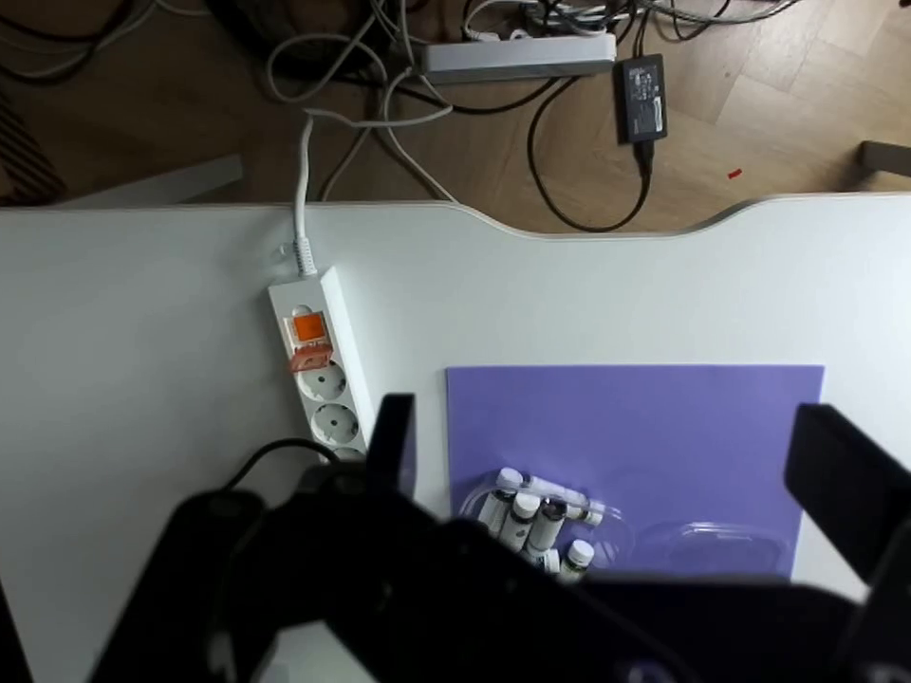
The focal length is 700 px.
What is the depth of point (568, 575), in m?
0.66
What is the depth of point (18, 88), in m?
1.29
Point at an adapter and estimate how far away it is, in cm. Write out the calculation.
Location: (639, 72)
Edges: (638, 58), (643, 141)
Size in pixels = √((643 − 638)² + (141 − 58)²) = 83 px
Physical size ≈ 13.2 cm
Distance from the camera = focal length × physical size ÷ size in pixels = 700 × 13.2 ÷ 83 = 111.3 cm
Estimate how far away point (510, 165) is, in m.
1.28
